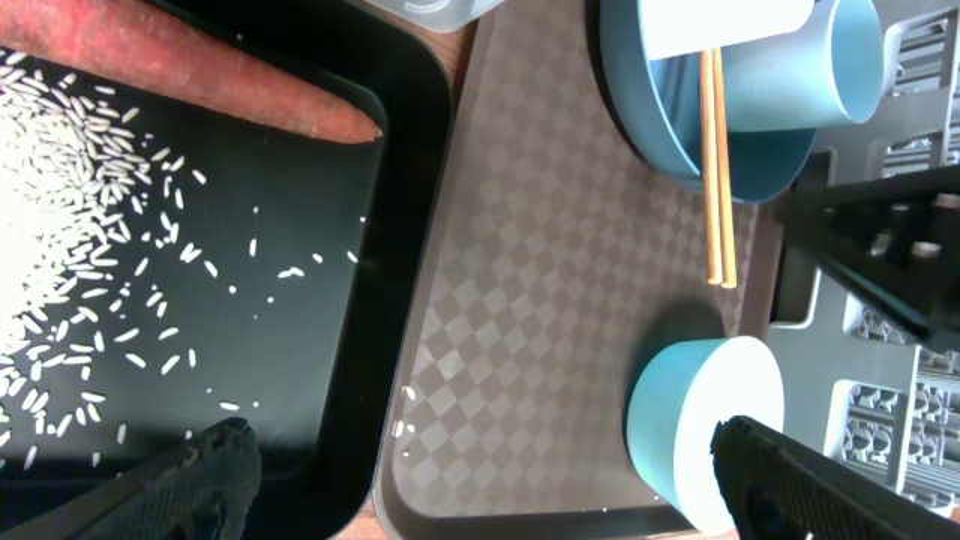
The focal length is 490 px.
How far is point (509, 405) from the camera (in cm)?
25.5
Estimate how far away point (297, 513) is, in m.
0.173
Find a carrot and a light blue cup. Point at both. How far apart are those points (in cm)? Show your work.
Carrot: pixel (125, 42), depth ~ 14.2 cm
Light blue cup: pixel (708, 381), depth ~ 27.5 cm
Gap in the image plane ~ 26.7 cm
Depth gap = 27.5 - 14.2 = 13.3 cm
Total distance = sqrt(gap in the image plane**2 + depth gap**2) = sqrt(26.7**2 + 13.3**2) = 29.8 cm
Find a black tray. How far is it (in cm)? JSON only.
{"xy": [305, 359], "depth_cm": 19.5}
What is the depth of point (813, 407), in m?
0.361
